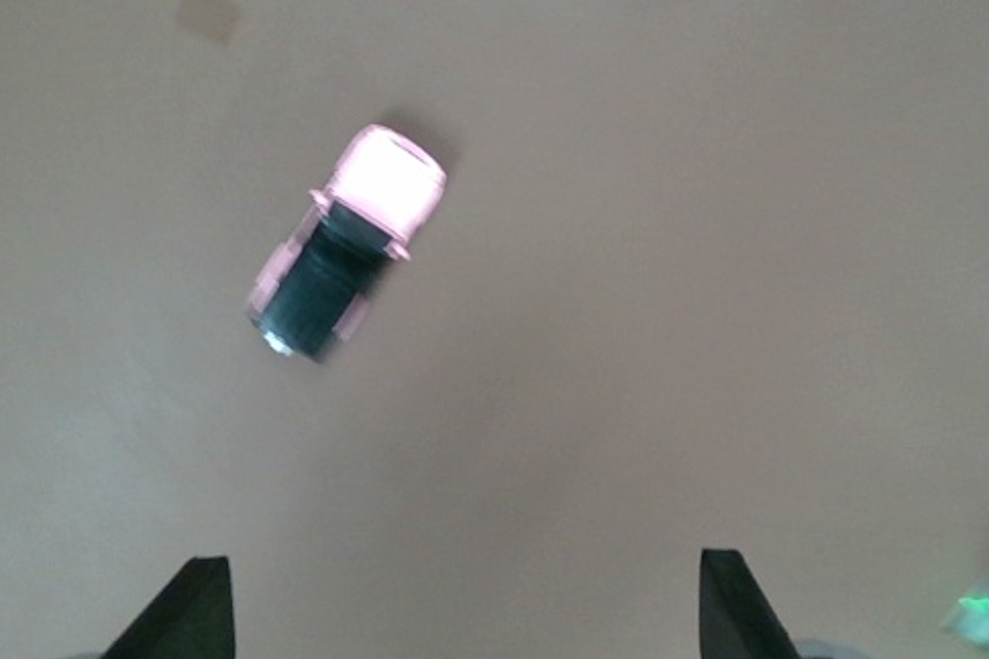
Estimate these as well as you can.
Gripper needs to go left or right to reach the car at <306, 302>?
left

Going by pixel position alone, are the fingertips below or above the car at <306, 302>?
below

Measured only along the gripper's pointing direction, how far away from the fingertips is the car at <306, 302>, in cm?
around 26.3 cm

